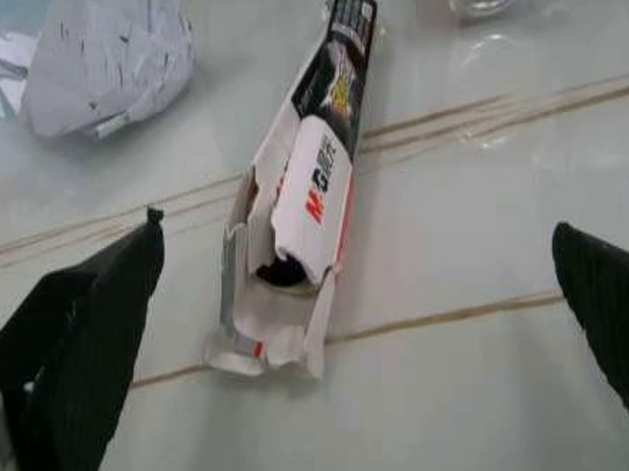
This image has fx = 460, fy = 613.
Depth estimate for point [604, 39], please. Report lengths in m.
Its depth is about 0.210 m.
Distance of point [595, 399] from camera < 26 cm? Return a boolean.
True
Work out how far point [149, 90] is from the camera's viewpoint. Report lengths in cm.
It's about 23.6 cm away.
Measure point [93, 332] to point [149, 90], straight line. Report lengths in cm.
~17.3 cm
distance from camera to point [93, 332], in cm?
Estimated at 8.4 cm.
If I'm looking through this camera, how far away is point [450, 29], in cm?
Approximately 24.7 cm.
